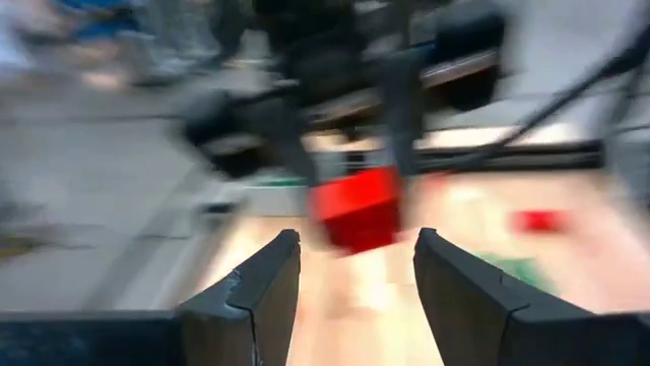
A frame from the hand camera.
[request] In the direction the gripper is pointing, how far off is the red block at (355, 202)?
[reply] About 2.9 centimeters.
